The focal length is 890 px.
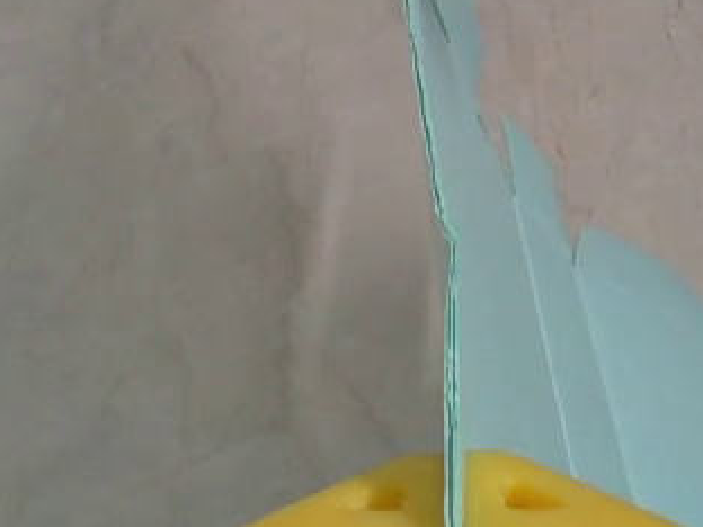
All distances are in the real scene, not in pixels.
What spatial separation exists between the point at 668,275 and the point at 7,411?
0.29 metres

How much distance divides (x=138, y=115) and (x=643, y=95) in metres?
0.27

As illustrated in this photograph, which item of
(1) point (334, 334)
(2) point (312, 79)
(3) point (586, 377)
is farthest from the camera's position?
(2) point (312, 79)

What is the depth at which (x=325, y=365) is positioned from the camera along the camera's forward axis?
386mm

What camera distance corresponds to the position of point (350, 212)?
43.2cm

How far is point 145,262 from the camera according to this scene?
16.83 inches

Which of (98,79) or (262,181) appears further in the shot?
(98,79)

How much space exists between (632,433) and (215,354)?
17.7 centimetres

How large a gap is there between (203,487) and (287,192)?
14.9 cm

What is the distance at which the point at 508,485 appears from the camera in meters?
0.08

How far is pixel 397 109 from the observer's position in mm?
469

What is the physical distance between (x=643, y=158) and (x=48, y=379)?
29.4 cm

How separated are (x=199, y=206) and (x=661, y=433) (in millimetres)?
240

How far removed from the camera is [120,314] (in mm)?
413

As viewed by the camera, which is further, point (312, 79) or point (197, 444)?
point (312, 79)

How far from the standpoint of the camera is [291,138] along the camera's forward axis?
46.4 centimetres

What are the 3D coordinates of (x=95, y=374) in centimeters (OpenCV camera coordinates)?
(-10.8, 4.6, 39.6)

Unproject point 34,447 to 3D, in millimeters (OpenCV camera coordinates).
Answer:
(-126, 73, 381)

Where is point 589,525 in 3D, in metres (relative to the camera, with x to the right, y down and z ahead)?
(0.020, 0.022, 0.075)

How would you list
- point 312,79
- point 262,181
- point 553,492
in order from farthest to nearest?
point 312,79 → point 262,181 → point 553,492

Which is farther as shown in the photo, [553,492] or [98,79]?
[98,79]

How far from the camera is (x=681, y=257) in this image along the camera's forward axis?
0.40 metres

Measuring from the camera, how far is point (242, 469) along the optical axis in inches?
14.36
